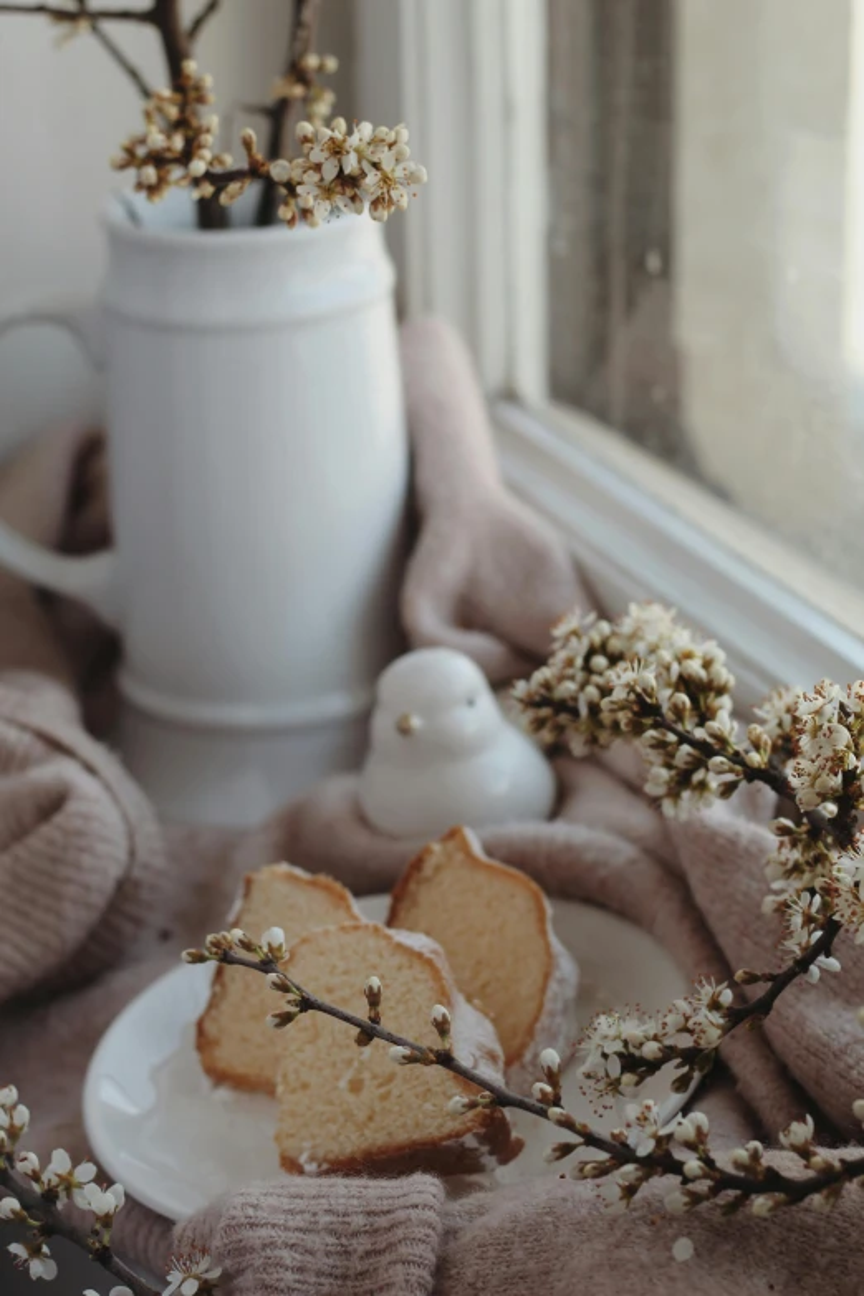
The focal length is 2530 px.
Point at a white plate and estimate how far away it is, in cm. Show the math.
Position in the image: (234, 1129)
Edges: (85, 1124), (686, 985)
Apparent span = √((686 - 85)² + (1124 - 985)²) = 617 px
Actual span ≈ 21.0 cm
Depth = focal length × actual span / apparent span = 2530 × 21.0 / 617 = 86.1 cm
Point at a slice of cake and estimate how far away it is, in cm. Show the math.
Position in the image: (494, 947)
Edges: (431, 844), (560, 1053)
Apparent span = √((560 - 431)² + (1053 - 844)²) = 246 px
Actual span ≈ 8.5 cm
Depth = focal length × actual span / apparent span = 2530 × 8.5 / 246 = 87.4 cm
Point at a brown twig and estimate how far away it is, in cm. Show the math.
Position in the image: (581, 1128)
Edges: (219, 959), (859, 1177)
Apparent span = √((859 - 219)² + (1177 - 959)²) = 676 px
Actual span ≈ 17.8 cm
Depth = focal length × actual span / apparent span = 2530 × 17.8 / 676 = 66.6 cm
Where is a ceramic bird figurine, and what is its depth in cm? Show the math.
Position in the image: (447, 752)
Edges: (379, 677), (512, 820)
Apparent span = √((512 - 379)² + (820 - 677)²) = 195 px
Actual span ≈ 7.5 cm
Depth = focal length × actual span / apparent span = 2530 × 7.5 / 195 = 97.3 cm
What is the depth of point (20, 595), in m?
1.155
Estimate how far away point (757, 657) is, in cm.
98.9
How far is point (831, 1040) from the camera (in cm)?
79.2
